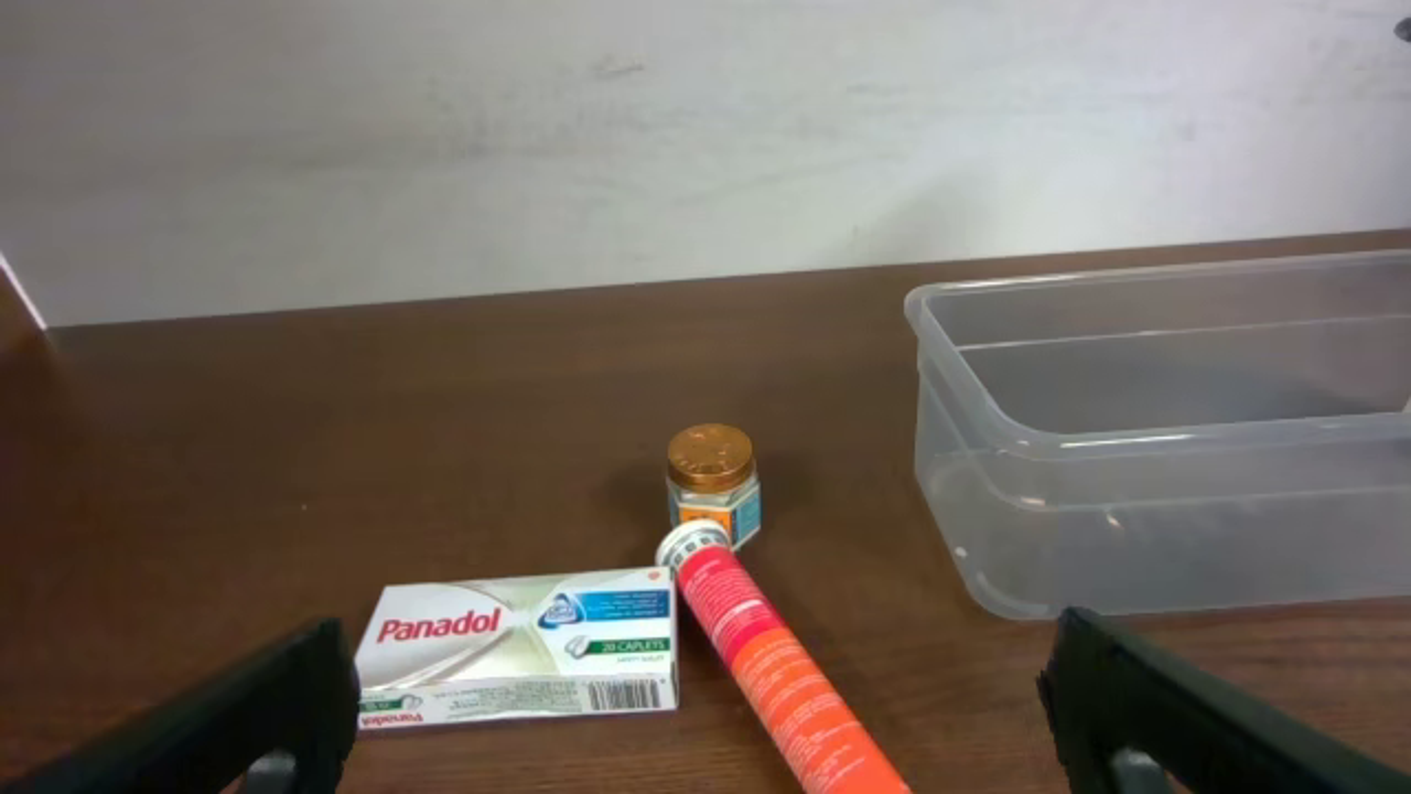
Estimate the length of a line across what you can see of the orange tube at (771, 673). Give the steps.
True size ≈ 2.5 cm
Edges: (746, 692), (803, 651)
Apparent size = √((803 − 746)² + (692 − 651)²) = 70 px
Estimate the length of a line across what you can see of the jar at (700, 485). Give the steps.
True size ≈ 4.0 cm
Edges: (669, 488), (757, 482)
Apparent size = √((757 − 669)² + (488 − 482)²) = 88 px
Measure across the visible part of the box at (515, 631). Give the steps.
True size ≈ 5.2 cm
Edges: (512, 579), (521, 715)
Apparent size = √((521 − 512)² + (715 − 579)²) = 136 px
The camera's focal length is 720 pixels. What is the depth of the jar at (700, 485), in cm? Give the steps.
Depth = focal length × true size ÷ apparent size = 720 × 4.0 ÷ 88 = 32.7 cm
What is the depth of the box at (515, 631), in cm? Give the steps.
Depth = focal length × true size ÷ apparent size = 720 × 5.2 ÷ 136 = 27.5 cm
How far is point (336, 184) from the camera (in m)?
0.576
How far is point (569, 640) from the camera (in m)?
0.266
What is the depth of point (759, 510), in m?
0.363
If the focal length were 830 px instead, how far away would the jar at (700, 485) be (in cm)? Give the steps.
Depth = focal length × true size ÷ apparent size = 830 × 4.0 ÷ 88 = 37.7 cm
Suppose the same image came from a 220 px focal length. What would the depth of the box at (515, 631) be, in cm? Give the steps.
Depth = focal length × true size ÷ apparent size = 220 × 5.2 ÷ 136 = 8.4 cm
